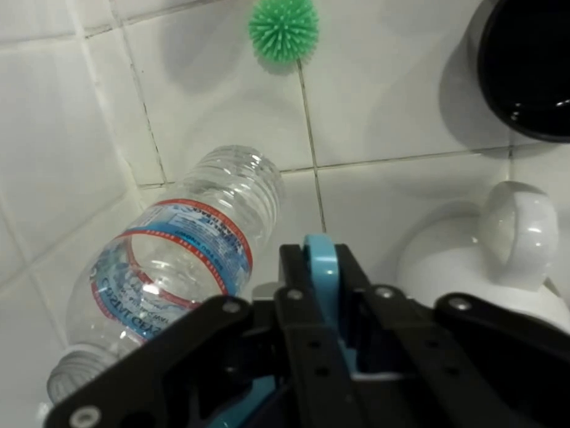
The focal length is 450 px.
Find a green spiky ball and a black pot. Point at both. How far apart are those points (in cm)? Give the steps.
Green spiky ball: pixel (283, 23), depth ~ 24.0 cm
Black pot: pixel (546, 38), depth ~ 22.1 cm
Offset in the image plane ~ 12.7 cm
Depth offset = 24.0 - 22.1 = 1.9 cm
Distance = sqrt(offset in the image plane**2 + depth offset**2) = sqrt(12.7**2 + 1.9**2) = 12.8 cm
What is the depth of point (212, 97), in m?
0.298
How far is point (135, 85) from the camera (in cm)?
31.1
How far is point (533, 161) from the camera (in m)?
0.256
